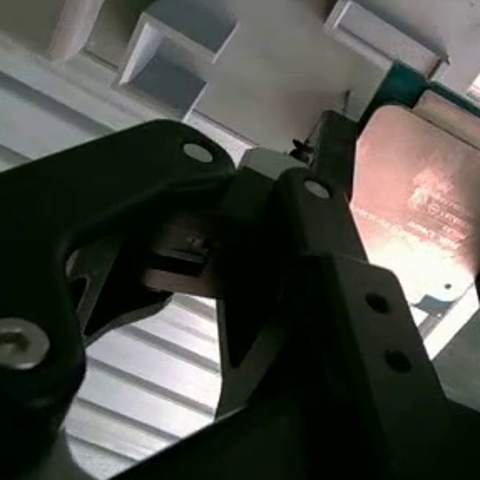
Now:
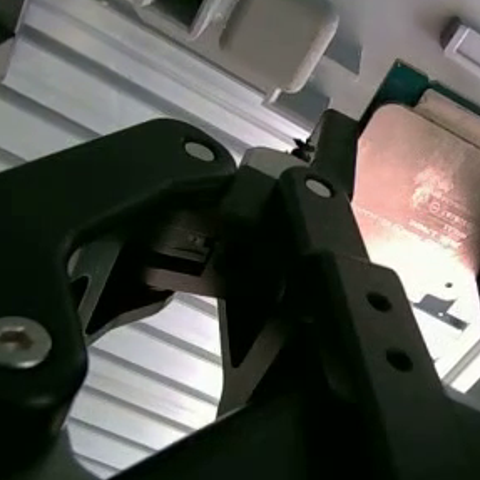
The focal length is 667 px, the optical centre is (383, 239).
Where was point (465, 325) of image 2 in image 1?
hidden
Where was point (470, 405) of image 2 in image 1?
on the gripper
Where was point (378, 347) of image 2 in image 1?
on the gripper
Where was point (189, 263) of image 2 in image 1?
on the gripper
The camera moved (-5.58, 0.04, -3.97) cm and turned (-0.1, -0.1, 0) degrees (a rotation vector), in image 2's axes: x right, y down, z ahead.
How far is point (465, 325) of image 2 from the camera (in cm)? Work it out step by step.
Match in image 1: hidden, so can't triangulate
Depth: about 45.5 cm
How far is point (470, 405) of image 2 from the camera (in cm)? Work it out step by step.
Match in image 1: it moves with the camera, so can't triangulate
Depth: about 8.8 cm
